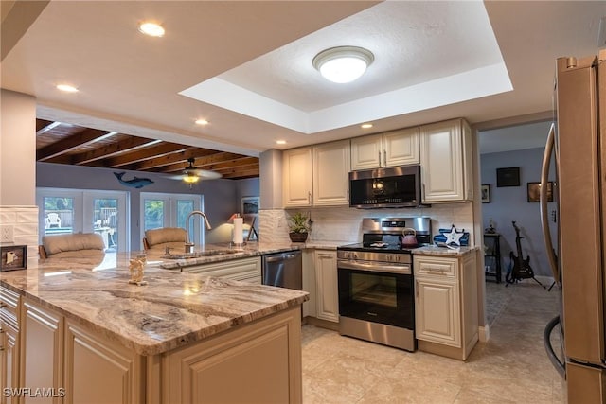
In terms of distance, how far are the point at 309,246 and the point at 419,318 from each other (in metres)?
1.33

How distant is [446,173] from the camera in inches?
122

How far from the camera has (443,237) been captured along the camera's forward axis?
10.8 feet

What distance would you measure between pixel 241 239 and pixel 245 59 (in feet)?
7.67

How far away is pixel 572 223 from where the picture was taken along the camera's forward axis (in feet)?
3.74

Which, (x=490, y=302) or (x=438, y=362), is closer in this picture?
(x=438, y=362)

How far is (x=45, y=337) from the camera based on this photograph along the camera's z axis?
1458 mm

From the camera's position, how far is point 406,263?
2.96m

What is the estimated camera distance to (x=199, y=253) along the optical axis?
3.02 metres

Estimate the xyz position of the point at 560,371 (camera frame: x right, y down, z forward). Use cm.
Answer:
(102, 67, 131)

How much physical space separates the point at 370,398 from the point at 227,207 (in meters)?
6.69

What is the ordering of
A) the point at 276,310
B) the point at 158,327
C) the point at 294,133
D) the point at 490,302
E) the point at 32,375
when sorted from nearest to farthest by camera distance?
the point at 158,327
the point at 276,310
the point at 32,375
the point at 294,133
the point at 490,302

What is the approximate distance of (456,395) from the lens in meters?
2.26

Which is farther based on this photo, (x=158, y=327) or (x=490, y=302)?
(x=490, y=302)

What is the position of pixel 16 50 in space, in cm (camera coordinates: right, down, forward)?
(-148, -78, 171)

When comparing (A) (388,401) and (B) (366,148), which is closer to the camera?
(A) (388,401)

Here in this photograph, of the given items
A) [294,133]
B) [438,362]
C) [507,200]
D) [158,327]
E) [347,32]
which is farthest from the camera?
[507,200]

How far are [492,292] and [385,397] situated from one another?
355cm

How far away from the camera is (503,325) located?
3.55 metres

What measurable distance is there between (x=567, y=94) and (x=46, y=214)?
22.5 feet

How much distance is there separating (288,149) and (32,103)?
2.63 m

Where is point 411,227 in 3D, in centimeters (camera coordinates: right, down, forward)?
(115, 27, 353)

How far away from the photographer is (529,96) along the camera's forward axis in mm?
2545
